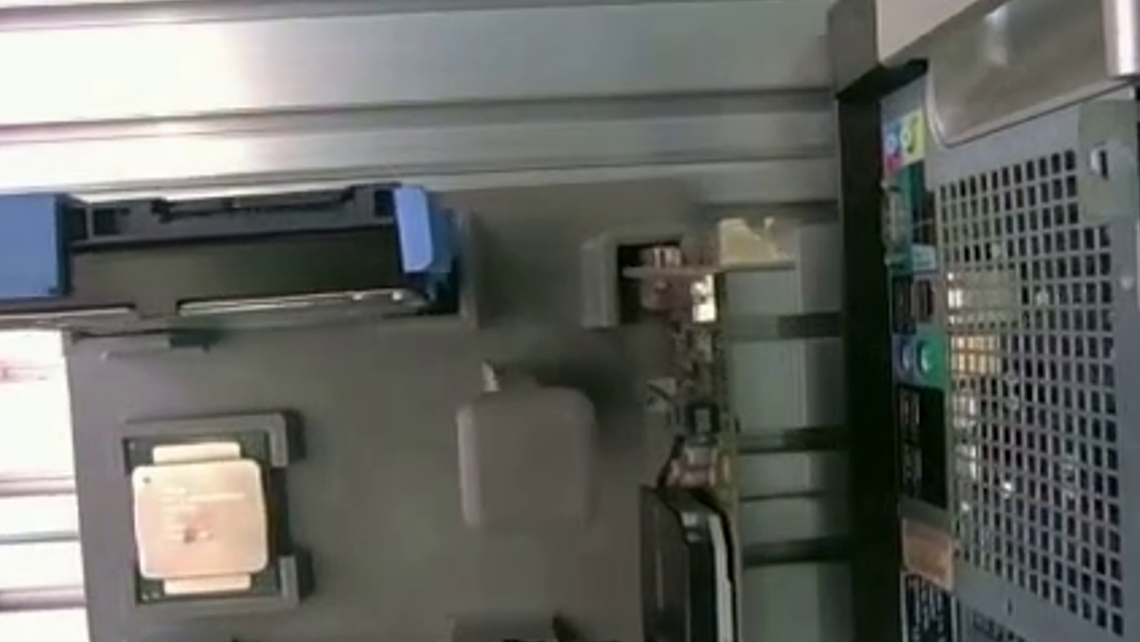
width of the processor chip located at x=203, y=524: 0.043m
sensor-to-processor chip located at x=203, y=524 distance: 0.348m
